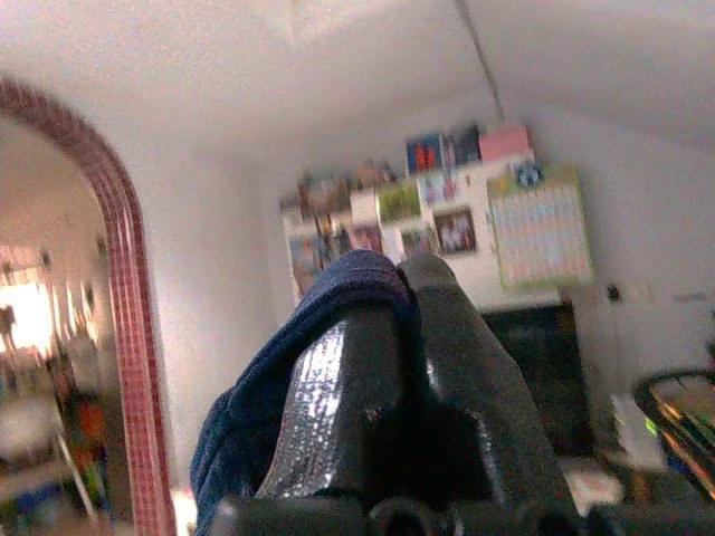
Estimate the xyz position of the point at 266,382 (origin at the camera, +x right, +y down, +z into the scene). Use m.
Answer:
(-0.014, 0.019, 0.073)

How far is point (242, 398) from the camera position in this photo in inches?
2.95

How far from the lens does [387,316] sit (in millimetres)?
67

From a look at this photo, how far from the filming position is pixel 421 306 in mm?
70

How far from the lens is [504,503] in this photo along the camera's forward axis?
2.37 inches

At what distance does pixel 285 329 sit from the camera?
0.233ft

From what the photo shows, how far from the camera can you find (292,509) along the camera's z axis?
5.4 cm

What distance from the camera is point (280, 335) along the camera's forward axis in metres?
0.072

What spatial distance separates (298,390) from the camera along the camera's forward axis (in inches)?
2.40

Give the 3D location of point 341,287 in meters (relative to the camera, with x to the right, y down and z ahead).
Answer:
(-0.002, 0.004, 0.068)

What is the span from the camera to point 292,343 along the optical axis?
70mm

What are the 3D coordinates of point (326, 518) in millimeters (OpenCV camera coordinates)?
(-3, 30, 54)
